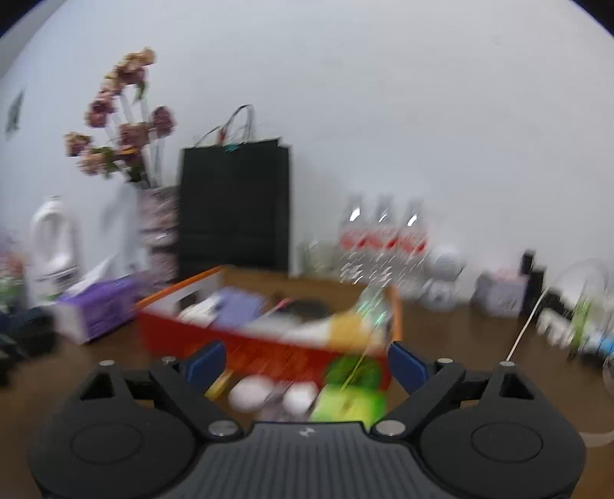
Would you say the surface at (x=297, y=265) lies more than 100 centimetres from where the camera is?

no

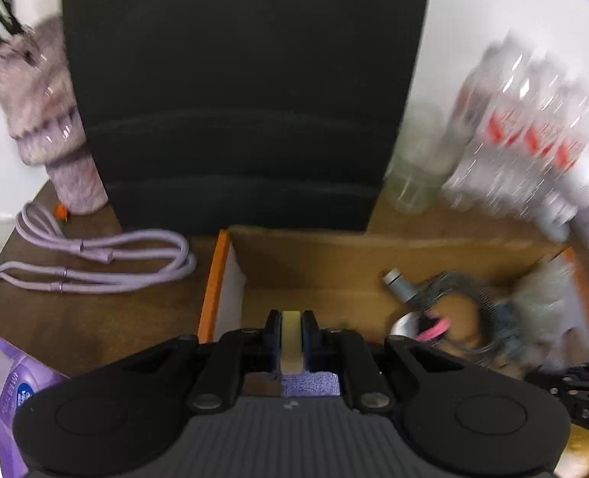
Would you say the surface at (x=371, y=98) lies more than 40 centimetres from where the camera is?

no

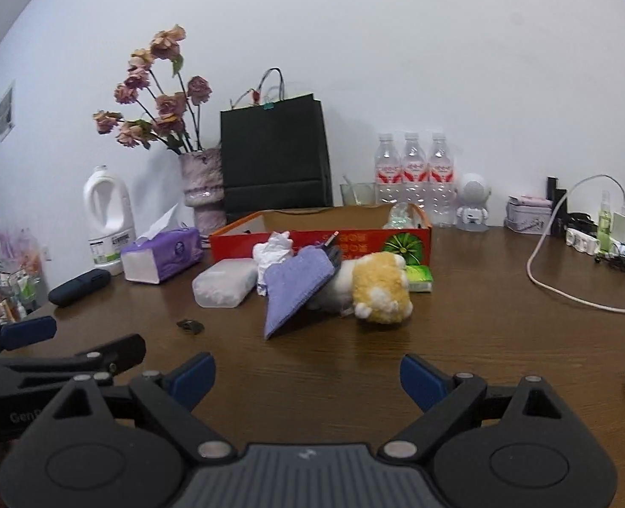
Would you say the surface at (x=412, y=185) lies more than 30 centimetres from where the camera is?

yes

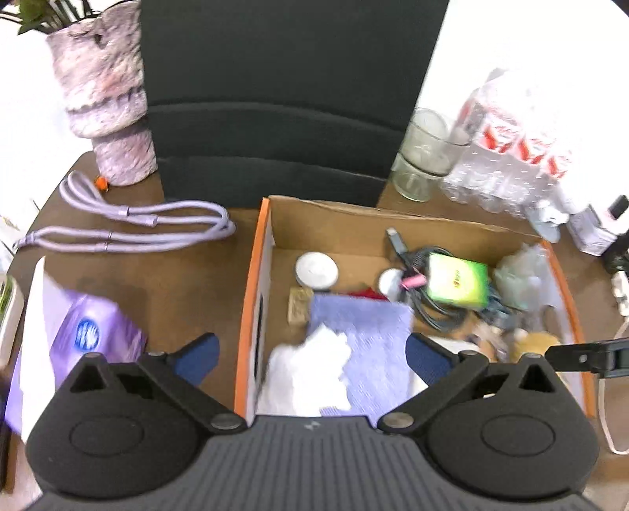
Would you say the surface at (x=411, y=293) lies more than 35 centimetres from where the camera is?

no

